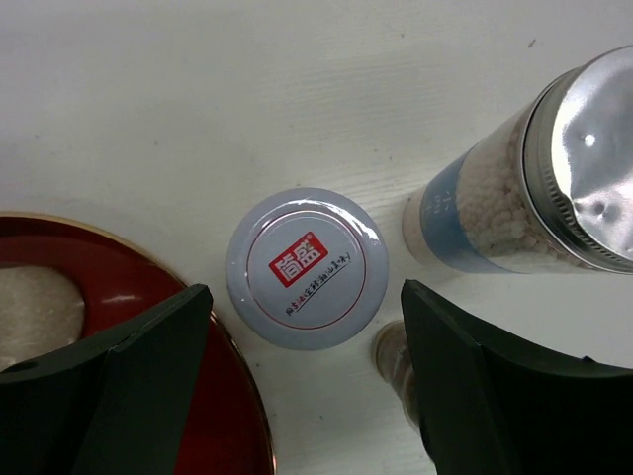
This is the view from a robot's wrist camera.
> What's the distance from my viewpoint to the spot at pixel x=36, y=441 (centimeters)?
It's about 6.0 centimetres away.
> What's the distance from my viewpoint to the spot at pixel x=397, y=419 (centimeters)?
It's about 23.2 centimetres away.
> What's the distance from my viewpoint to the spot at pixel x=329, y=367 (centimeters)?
It's about 23.4 centimetres away.
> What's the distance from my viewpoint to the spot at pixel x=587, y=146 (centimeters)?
It's about 9.5 centimetres away.
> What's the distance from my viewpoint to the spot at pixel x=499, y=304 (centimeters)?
It's about 24.0 centimetres away.
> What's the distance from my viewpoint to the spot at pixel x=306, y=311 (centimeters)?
It's about 14.3 centimetres away.
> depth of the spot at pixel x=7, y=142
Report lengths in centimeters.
That's 24.1 centimetres.
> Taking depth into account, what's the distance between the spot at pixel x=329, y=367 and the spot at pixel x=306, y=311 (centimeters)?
They're about 10.5 centimetres apart.
